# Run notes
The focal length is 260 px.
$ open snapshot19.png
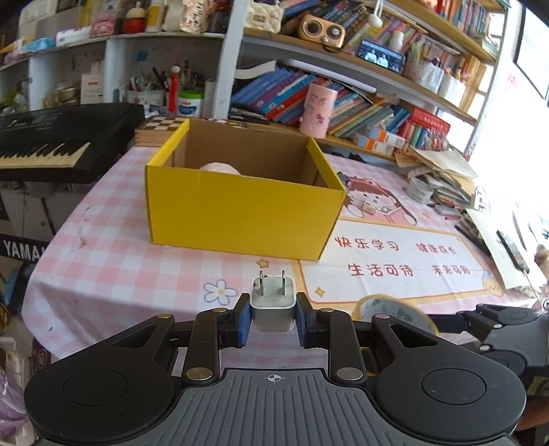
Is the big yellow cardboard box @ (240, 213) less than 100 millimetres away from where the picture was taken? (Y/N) N.
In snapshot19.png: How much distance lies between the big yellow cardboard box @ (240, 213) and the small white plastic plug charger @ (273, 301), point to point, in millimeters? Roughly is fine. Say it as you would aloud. One hundred eighty-six millimetres.
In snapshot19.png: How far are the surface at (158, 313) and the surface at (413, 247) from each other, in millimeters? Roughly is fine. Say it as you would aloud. Four hundred sixty-one millimetres.
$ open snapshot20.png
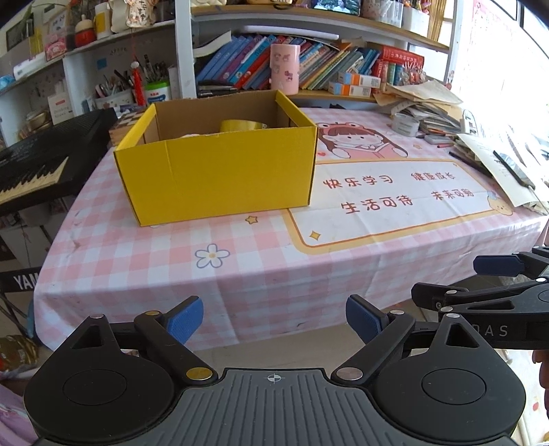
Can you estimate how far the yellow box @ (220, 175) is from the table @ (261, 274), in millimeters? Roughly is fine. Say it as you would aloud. One hundred twenty-four millimetres.
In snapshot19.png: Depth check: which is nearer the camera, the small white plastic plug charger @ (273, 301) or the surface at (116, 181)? The small white plastic plug charger @ (273, 301).
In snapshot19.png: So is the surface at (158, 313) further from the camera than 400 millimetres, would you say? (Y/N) N.
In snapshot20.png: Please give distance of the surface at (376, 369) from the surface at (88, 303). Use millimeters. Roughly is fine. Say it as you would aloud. Three hundred twenty-eight millimetres.
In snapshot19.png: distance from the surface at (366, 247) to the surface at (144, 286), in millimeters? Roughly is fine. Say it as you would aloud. Three hundred forty-six millimetres.
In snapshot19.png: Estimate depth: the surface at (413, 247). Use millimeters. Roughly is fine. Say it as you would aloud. Four hundred sixty-one millimetres.
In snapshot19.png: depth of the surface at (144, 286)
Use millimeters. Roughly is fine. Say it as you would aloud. Two hundred sixty-six millimetres.
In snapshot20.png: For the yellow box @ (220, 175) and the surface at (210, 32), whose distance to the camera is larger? The surface at (210, 32).
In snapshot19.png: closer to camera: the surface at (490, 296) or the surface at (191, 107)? The surface at (490, 296).
